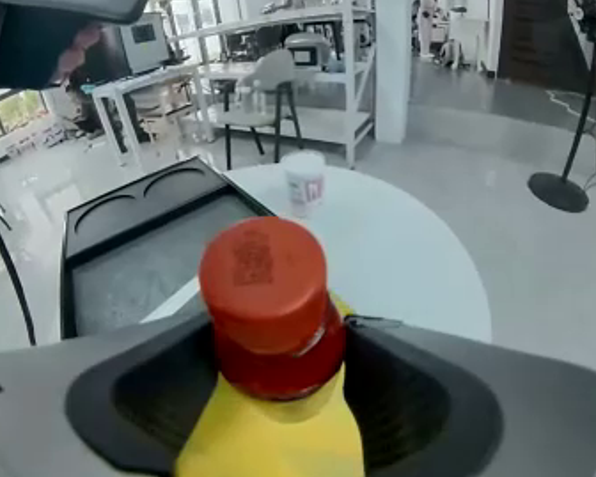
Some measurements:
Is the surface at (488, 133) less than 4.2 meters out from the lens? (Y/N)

Y

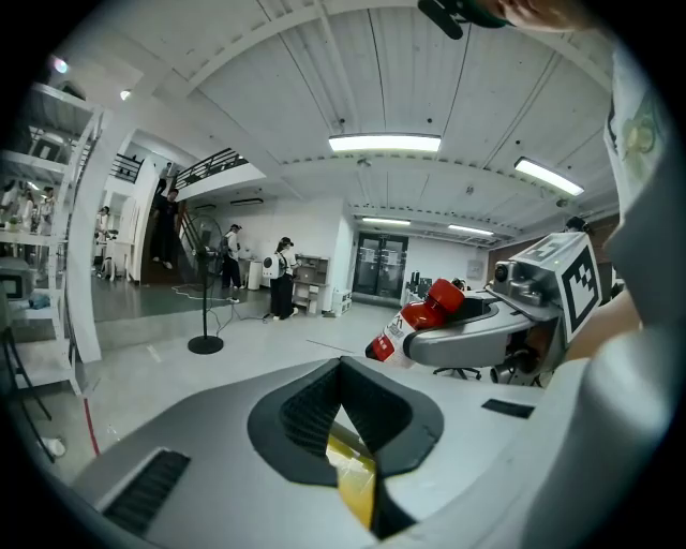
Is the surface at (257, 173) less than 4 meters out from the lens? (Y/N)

Y

